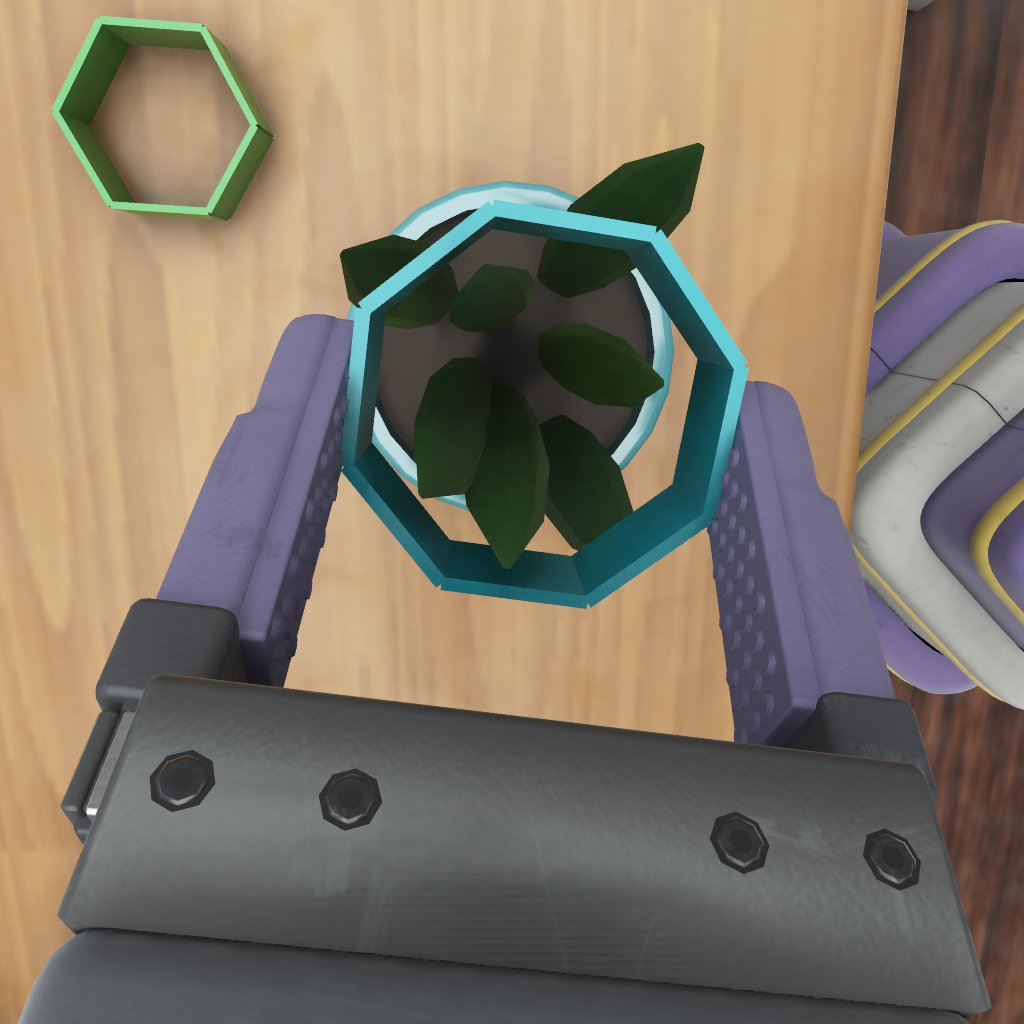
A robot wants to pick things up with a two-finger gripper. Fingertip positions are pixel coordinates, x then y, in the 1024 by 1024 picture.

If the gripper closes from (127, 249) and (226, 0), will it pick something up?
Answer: Yes

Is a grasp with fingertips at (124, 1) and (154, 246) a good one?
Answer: Yes

